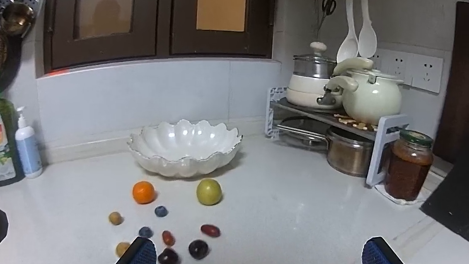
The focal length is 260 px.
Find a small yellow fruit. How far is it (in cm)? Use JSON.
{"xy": [208, 191], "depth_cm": 45.1}
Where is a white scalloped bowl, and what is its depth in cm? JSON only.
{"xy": [180, 150], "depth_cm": 67.9}
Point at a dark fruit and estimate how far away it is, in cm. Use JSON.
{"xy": [199, 249], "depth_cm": 33.7}
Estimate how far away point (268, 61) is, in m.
0.81
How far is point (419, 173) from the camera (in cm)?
47.1
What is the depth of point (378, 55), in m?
0.64
